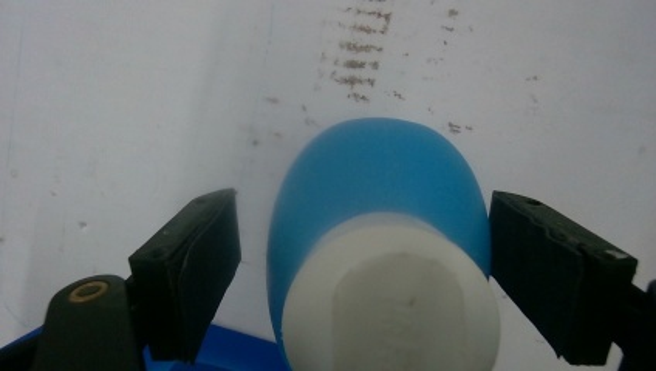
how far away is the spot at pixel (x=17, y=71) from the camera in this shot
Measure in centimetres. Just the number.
24.4

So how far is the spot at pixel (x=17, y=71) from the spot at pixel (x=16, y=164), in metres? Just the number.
0.069

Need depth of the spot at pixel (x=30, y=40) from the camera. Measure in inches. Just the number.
9.5

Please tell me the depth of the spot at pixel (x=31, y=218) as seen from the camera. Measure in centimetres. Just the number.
25.5

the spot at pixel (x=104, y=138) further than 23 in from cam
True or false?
False.

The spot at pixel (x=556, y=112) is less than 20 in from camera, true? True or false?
True.

